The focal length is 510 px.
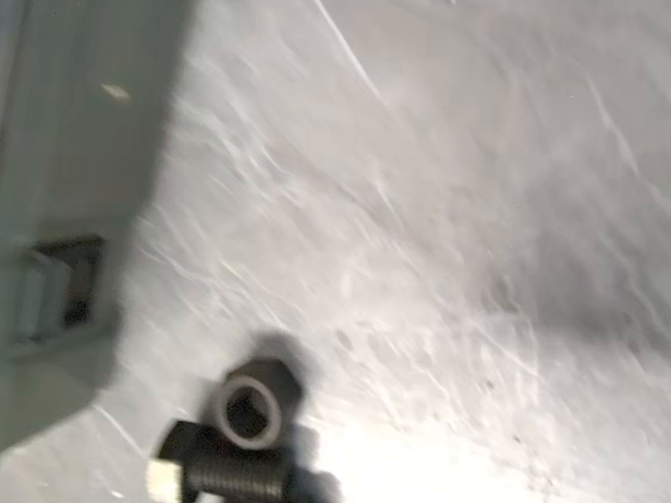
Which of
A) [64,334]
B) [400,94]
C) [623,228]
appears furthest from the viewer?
[64,334]

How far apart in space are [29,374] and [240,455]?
0.206 ft

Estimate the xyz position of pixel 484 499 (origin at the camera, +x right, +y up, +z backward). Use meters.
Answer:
(0.046, -0.070, -0.146)

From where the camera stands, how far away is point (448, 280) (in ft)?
0.475

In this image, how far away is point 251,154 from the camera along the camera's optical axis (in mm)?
166

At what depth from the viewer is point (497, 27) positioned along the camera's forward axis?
0.133m

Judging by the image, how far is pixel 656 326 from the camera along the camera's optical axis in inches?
4.85

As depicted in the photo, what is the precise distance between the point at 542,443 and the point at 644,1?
0.113 metres

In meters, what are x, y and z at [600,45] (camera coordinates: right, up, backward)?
(0.068, 0.049, -0.124)

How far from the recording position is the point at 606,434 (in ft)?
0.428

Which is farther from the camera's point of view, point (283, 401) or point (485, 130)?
point (283, 401)

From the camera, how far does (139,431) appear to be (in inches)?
7.70

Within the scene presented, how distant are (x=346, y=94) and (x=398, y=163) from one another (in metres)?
0.024

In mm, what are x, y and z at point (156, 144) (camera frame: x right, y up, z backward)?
(-55, 31, -175)

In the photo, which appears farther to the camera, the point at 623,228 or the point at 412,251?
the point at 412,251

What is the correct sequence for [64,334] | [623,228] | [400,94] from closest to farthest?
[623,228]
[400,94]
[64,334]

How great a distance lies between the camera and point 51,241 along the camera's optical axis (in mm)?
151

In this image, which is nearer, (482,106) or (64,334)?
(482,106)

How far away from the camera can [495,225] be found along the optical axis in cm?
13.8

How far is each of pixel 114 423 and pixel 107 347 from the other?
31 mm

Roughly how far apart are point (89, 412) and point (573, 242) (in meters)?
0.181

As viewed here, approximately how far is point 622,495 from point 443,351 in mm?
63

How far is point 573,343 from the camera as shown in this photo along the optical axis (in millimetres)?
132
